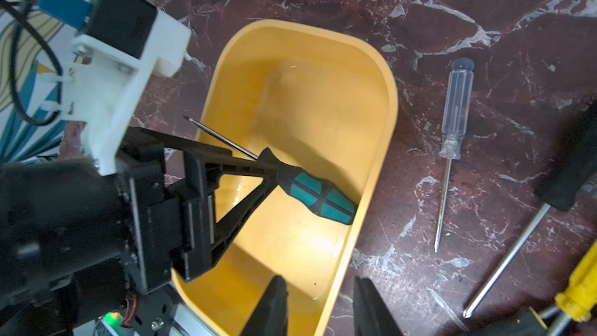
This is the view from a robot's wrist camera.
**From this vantage point, how far off is the screwdriver @ column 461, row 76, in cm?**
20.8 cm

**If I want the fingers aimed exactly at the screwdriver @ column 461, row 76, how do I shift them without going forward, in cm?**
11.1 cm right / 3.7 cm up

